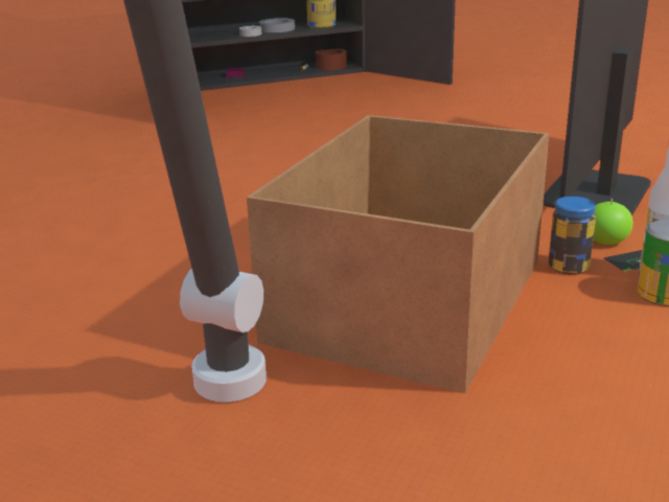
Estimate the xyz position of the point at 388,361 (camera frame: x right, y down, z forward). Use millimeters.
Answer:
(69, 143, 1063)

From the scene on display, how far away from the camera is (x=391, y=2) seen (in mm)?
2456

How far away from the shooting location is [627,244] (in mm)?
1411

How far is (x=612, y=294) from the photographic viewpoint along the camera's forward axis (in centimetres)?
125.3

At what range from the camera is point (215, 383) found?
1.008 m

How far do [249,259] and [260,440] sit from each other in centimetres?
48.9

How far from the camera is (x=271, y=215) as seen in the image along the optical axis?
105.0cm

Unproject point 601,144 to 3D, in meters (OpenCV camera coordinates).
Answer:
(0.502, -0.199, 1.557)

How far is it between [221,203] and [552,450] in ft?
1.524

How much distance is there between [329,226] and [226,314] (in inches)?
6.65

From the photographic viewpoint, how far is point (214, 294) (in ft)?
3.187

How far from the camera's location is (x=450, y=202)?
4.508 ft

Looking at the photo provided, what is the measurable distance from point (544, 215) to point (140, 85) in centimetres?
149.2

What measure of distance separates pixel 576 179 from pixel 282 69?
1407 millimetres

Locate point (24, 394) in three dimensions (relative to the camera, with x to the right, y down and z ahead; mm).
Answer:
(-400, 186, 1048)

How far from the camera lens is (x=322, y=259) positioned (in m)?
1.043

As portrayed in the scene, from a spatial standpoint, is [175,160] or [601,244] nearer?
[175,160]

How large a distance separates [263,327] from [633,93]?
1.054 metres

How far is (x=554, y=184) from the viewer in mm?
1646
